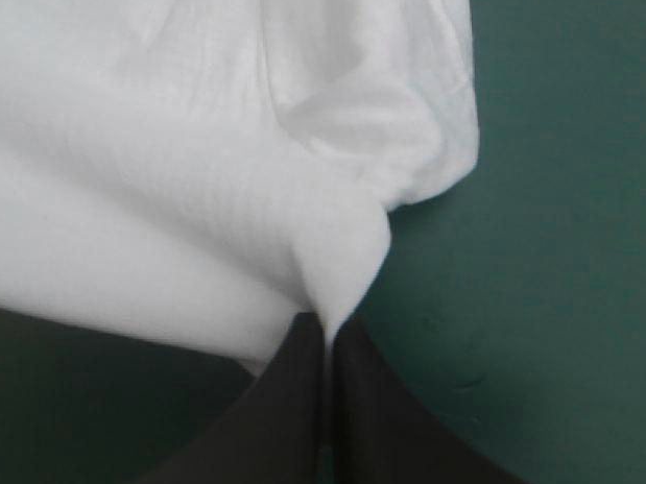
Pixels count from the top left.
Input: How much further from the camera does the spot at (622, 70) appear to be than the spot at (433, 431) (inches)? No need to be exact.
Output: The depth of the spot at (622, 70) exceeds that of the spot at (433, 431) by 3 inches.
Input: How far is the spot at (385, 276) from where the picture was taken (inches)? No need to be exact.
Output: In this image, the depth of the spot at (385, 276) is roughly 6 inches.
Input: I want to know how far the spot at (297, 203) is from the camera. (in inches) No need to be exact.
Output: The distance between the lens and the spot at (297, 203) is 6 inches.
